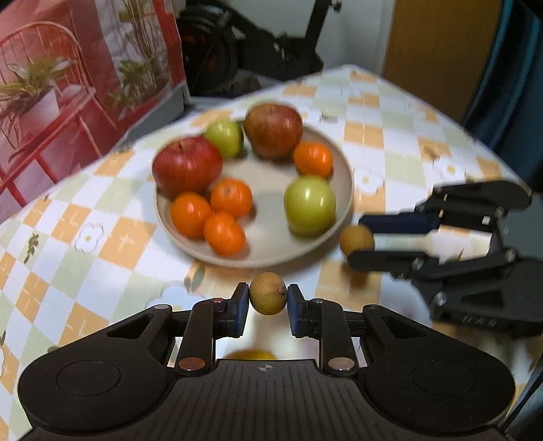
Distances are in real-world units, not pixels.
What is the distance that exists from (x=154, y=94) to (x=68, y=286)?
0.968 meters

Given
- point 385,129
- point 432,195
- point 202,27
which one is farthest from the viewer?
point 202,27

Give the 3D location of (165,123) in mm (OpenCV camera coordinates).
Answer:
(-470, -493, 1043)

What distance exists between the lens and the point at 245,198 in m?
0.220

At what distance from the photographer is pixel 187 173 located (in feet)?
0.700

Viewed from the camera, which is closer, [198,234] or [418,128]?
[198,234]

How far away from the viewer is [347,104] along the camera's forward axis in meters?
0.351

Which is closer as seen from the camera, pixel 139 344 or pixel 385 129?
pixel 139 344

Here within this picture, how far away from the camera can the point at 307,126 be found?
0.901ft

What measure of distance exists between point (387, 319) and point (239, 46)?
125.3 cm

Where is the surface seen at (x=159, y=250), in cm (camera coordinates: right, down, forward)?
(-10.2, 2.0, 22.8)

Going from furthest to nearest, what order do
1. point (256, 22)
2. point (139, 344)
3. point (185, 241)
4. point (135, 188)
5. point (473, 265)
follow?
point (256, 22) > point (135, 188) > point (185, 241) > point (473, 265) > point (139, 344)

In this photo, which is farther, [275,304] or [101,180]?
[101,180]

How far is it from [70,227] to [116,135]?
0.707 meters

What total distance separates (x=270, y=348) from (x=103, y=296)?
16.5 cm

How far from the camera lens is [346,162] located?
0.240 m

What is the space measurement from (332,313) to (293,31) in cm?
139.7

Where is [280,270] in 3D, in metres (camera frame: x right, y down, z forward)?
(0.012, 0.035, 0.213)

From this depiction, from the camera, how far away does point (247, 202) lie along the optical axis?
0.726 feet

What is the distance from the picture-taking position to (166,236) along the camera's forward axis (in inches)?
9.31

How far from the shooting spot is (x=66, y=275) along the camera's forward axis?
0.214 meters

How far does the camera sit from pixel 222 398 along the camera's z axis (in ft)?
0.153

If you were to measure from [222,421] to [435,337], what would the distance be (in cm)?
6.7
